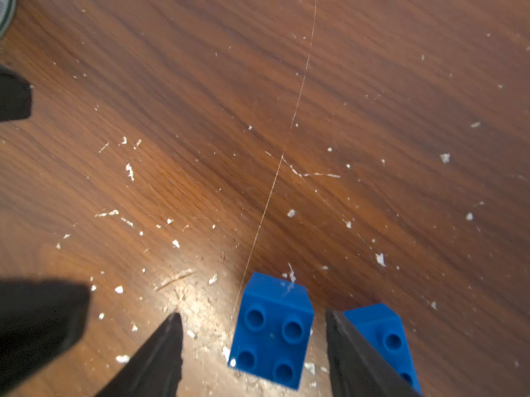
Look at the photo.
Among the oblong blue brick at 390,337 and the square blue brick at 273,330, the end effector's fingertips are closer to the square blue brick.
